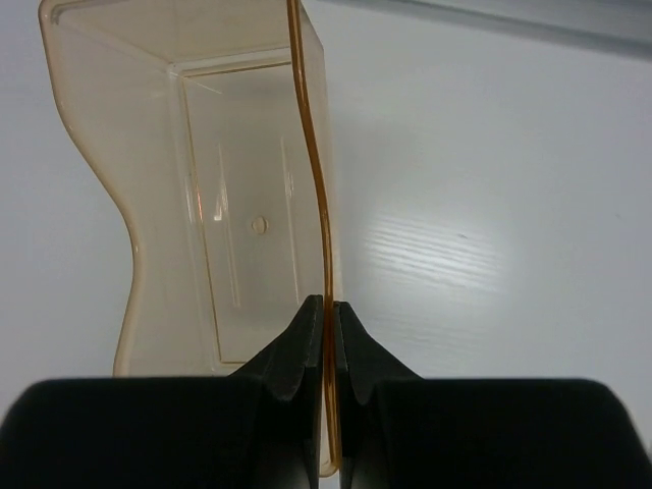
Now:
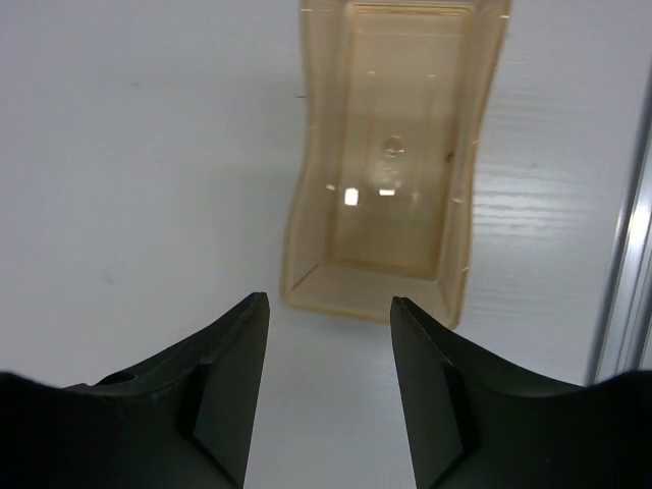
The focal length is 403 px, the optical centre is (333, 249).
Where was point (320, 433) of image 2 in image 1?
out of view
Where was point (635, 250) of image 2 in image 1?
out of view
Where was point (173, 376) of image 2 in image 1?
on the gripper
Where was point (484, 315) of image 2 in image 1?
hidden
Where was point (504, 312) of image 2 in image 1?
hidden
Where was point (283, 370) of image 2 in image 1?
hidden
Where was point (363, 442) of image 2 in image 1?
out of view
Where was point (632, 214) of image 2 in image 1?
out of view
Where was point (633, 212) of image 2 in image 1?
out of view
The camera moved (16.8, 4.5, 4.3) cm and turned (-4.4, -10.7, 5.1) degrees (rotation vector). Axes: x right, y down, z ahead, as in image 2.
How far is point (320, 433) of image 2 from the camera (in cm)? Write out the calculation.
Same point in image 1: out of view, so can't triangulate
Depth by eye ≈ 26.5 cm
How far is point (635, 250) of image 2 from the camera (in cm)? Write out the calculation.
Same point in image 1: out of view, so can't triangulate
Depth by eye ≈ 20.8 cm
